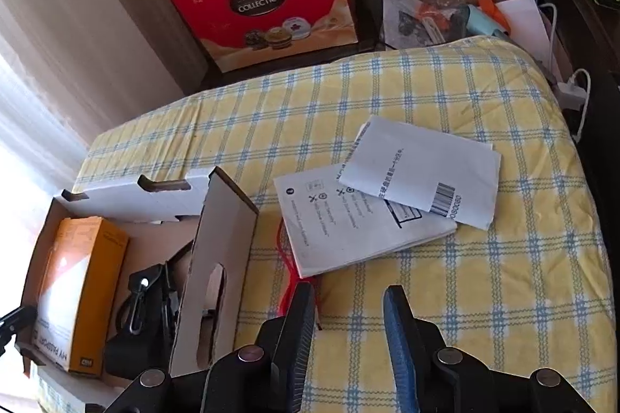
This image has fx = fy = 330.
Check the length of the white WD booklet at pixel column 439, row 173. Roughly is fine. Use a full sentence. The physical length of the white WD booklet at pixel column 439, row 173 comes to roughly 107 mm.
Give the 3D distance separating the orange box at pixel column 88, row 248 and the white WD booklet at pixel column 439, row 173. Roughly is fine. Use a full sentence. As the crow flies, the orange box at pixel column 88, row 248 to the white WD booklet at pixel column 439, row 173 is 301 mm.
